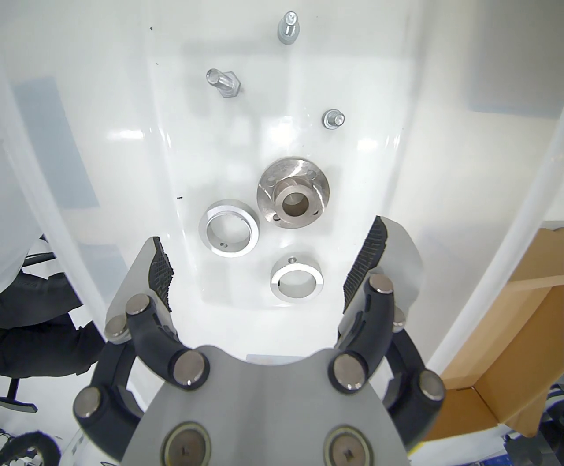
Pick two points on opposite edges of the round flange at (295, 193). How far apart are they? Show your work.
Actual span: about 5.7 cm
Opposite edges: (257, 193), (329, 193)
Span in the image = 329 - 257 = 72 px
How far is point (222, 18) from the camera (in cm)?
11.8
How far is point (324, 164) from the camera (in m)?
0.158
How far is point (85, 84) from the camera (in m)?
0.137
